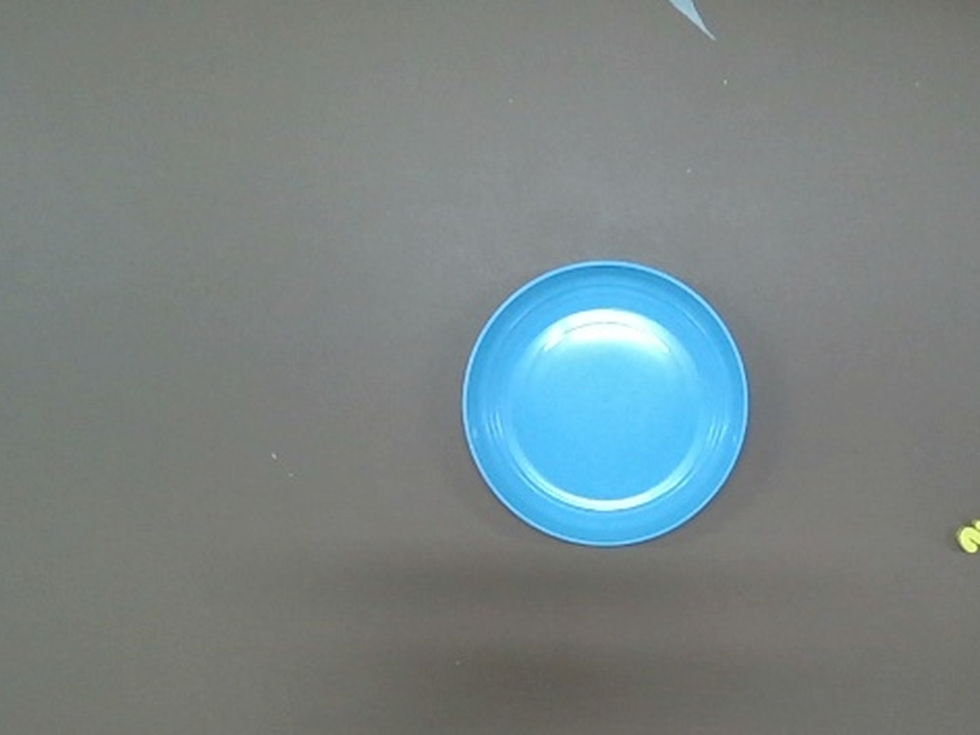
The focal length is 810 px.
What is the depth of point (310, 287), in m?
0.567
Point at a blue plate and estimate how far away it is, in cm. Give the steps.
Location: (605, 385)
Edge pixels: (605, 262), (605, 545)
Size in pixels = 545 - 262 = 283 px
True size: about 19.7 cm
Depth = focal length * true size / size in pixels = 810 * 19.7 / 283 = 56.4 cm
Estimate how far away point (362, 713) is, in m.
0.603
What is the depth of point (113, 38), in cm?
54.4
